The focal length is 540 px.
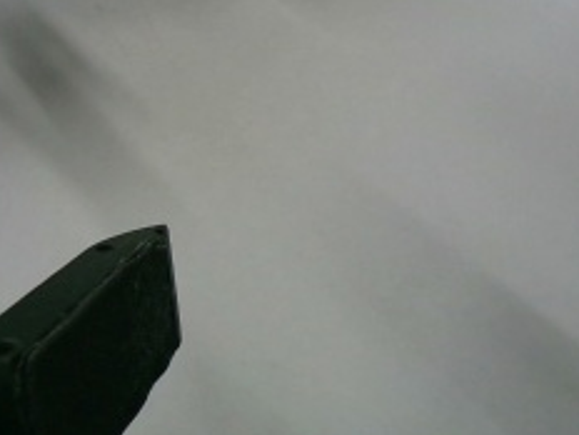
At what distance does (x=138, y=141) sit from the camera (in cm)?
20.5

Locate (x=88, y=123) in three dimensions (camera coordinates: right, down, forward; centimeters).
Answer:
(-7.3, -3.5, 21.6)

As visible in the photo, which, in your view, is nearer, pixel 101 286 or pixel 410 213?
pixel 101 286

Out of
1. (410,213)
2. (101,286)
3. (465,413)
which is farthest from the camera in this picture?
(410,213)

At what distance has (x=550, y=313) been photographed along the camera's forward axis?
0.137 m

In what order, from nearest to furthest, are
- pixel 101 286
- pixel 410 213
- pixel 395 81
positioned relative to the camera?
1. pixel 101 286
2. pixel 410 213
3. pixel 395 81

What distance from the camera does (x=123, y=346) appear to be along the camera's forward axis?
0.265 ft

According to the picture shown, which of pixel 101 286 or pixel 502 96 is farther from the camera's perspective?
pixel 502 96

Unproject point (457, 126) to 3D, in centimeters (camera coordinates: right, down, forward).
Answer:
(5.5, -3.0, 16.9)

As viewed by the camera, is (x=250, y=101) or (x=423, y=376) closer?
(x=423, y=376)

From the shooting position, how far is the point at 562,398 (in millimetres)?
127

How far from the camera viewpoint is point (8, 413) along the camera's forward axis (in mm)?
64

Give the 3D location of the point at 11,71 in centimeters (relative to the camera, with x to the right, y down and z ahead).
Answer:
(-11.2, -6.0, 24.2)

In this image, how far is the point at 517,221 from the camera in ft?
0.492

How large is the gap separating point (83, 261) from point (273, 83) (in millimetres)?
130

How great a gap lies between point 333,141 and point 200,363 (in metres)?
0.080

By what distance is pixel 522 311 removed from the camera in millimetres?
139

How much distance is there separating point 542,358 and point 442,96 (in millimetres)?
90

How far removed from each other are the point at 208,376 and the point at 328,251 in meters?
0.049

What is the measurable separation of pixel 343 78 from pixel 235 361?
0.102m

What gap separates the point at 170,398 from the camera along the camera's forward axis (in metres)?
0.159

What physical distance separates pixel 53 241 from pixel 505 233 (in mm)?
147

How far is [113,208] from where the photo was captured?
0.194m
